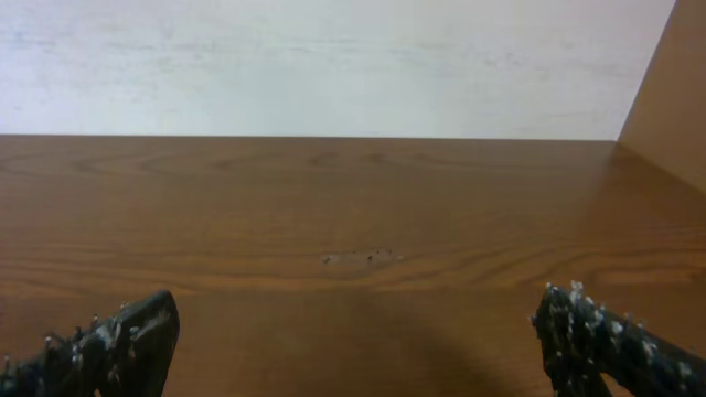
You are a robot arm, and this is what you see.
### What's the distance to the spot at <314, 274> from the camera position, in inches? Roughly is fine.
13

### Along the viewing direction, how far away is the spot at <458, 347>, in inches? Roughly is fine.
11

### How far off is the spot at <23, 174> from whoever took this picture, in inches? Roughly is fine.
18

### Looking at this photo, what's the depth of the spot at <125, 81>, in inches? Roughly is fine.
21

